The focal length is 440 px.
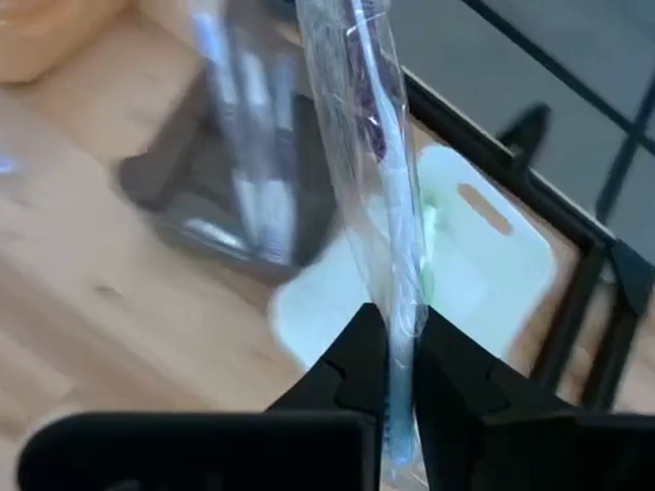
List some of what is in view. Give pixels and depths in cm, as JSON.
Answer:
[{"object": "white tray", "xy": [491, 273], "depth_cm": 34.2}]

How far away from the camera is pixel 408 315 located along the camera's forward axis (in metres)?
0.093

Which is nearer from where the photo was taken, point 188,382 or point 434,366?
point 434,366

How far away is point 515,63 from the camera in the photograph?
1.714 meters

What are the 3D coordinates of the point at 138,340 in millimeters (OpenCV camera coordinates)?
(-132, 67, 320)

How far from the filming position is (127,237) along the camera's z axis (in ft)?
1.113

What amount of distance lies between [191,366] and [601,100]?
80.21 inches

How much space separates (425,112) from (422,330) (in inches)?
14.97

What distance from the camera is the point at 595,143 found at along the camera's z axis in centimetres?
169.8

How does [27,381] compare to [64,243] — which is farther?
[64,243]

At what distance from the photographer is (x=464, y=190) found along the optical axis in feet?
1.154

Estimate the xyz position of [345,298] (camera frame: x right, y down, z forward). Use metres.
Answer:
(0.016, 0.042, 0.359)

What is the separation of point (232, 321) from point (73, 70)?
24.0 cm

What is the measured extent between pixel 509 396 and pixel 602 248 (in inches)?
17.34

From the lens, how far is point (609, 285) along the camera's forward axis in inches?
16.52

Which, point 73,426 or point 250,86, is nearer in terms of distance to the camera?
point 73,426

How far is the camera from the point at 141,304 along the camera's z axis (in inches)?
12.89

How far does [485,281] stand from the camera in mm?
340
